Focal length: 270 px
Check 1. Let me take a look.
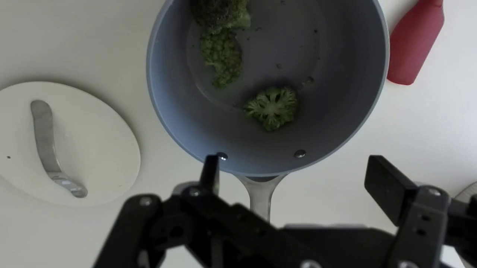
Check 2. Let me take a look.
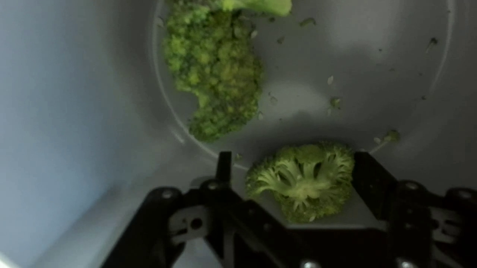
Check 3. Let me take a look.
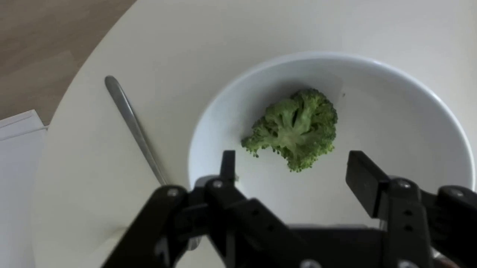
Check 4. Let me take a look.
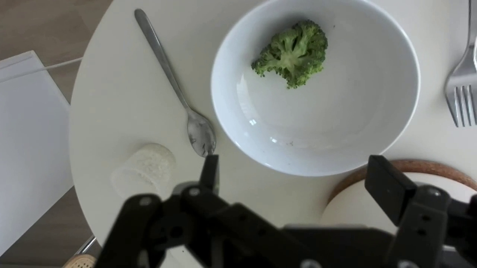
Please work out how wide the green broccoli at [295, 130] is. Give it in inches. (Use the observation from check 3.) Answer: About 2.1 inches.
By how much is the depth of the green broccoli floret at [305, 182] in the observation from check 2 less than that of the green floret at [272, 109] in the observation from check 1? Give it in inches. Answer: 6.5 inches.
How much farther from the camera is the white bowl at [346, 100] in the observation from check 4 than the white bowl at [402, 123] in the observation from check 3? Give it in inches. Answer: 4.2 inches.
